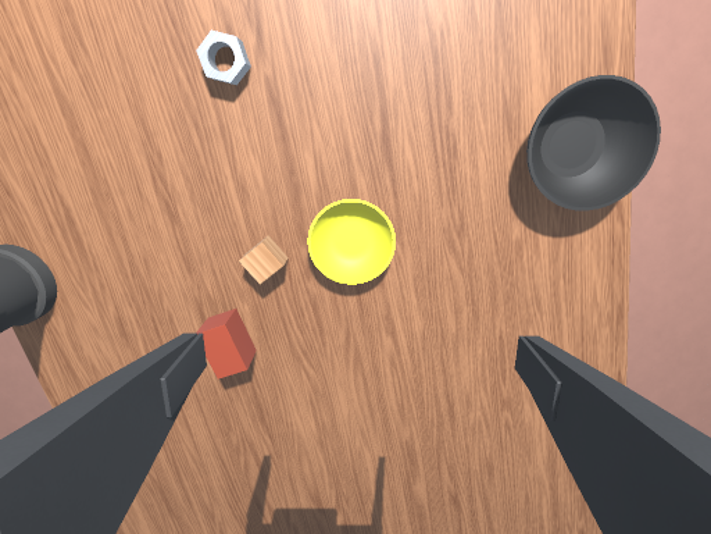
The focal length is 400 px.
### What's the offset between my fingertips and the bowl at (593, 142), per axis of my own frame? Answer in centimeters.
23.0 cm to the right / 6.9 cm up / 29.4 cm forward

### Relative to my gripper, is the cube at (264, 260) on the left or the right?
left

### In 3D, how far are the fingertips from the bowl at (352, 241)? Answer in centimeters.
roughly 29.6 cm

### How big is the sideways gap from the hand to the spot at pixel (260, 13), and which way? Answer in centimeters.
9.3 cm to the left

### What forward advance puts the fingertips level with the nut? Answer in centimeters.
roughly 28.3 cm

### Determine if the end effector, advanced 50 cm along its pointing direction, would still be short of the spot at pixel (568, 281). Answer yes or no.
no

### The nut - up or down from the tool axis in the wrist image?
up

